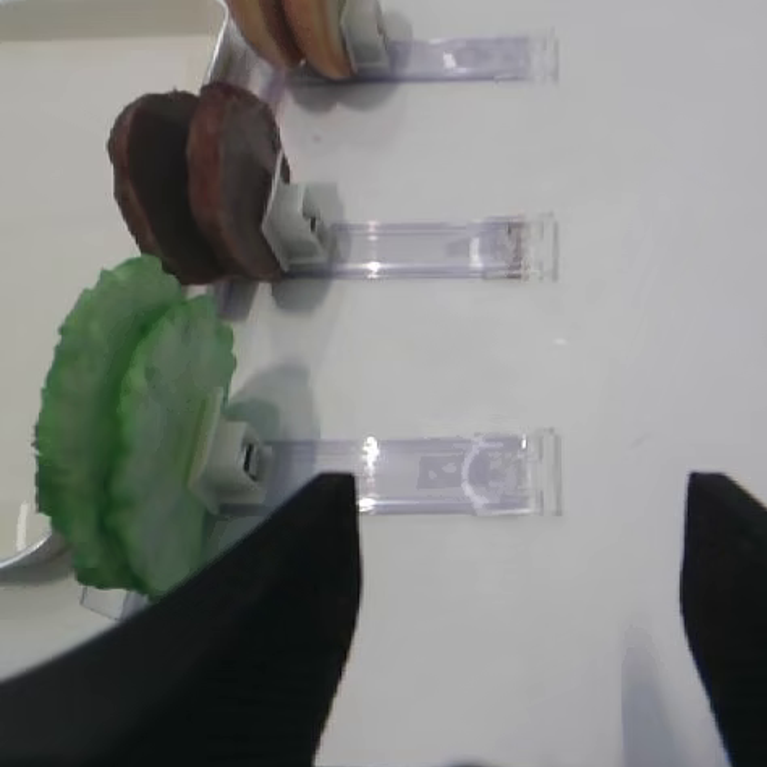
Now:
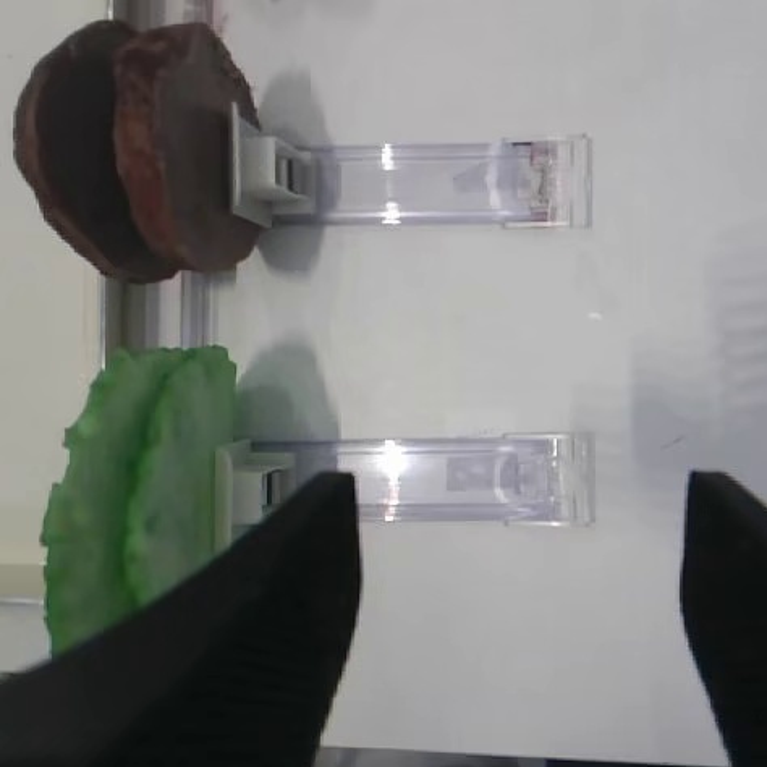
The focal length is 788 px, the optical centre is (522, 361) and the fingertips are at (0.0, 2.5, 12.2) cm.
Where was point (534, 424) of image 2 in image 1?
[503, 426]
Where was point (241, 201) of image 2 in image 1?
[269, 227]
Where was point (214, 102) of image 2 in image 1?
[262, 156]
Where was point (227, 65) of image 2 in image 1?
[275, 137]
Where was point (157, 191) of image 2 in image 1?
[214, 163]
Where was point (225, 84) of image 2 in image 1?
[272, 150]
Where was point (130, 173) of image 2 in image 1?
[194, 152]
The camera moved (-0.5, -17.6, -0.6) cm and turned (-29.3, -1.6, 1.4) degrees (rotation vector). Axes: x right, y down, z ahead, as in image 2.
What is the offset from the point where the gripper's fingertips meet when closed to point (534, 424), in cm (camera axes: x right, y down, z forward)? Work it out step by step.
Match in image 1: (503, 426)
Lens distortion: small
Without the rotation = (503, 426) rotated by (29.3, 1.6, -1.4) degrees = (521, 1)
Disparity in y = 1 - 424 = -423 px
Pixels from centre = 1 - 361 = -360 px
Depth = (focal length * move down - pixels from centre * move ahead) / disparity = (788 * (-17.6) - (-360) * (-0.6)) / (-423) = (-13868.8 - 216) / (-423) = -14084.8 / (-423) = 33.3 cm
Right of the camera = (x - centre x) * depth / focal length = (534 - 522) * 33.3 / 788 = 0.5 cm
Down from the camera = (y - centre y) * depth / focal length = (424 - 361) * 33.3 / 788 = 2.7 cm
Offset = (right, down, depth) - fingertips = (0.5, 2.7, 33.3) - (0.0, 2.5, 12.2) = (0.5, 0.2, 21.1) cm
If I closed now, would that point be between the fingertips? no
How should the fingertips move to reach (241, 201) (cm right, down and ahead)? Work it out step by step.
Match in image 1: (269, 227)
Lens distortion: small
Without the rotation = (269, 227) rotated by (29.3, 1.6, -1.4) degrees = (221, -263)
Disparity in y = -263 - 201 = -464 px
Pixels from centre = -263 - 361 = -624 px
Depth = (focal length * move down - pixels from centre * move ahead) / disparity = (788 * (-17.6) - (-624) * (-0.6)) / (-464) = (-13868.8 - 374.4) / (-464) = -14243.2 / (-464) = 30.7 cm
Right of the camera = (x - centre x) * depth / focal length = (241 - 522) * 30.7 / 788 = -10.9 cm
Down from the camera = (y - centre y) * depth / focal length = (201 - 361) * 30.7 / 788 = -6.2 cm
Offset = (right, down, depth) - fingertips = (-10.9, -6.2, 30.7) - (0.0, 2.5, 12.2) = (-10.9, -8.7, 18.5) cm
If I closed now, would that point be between the fingertips? no
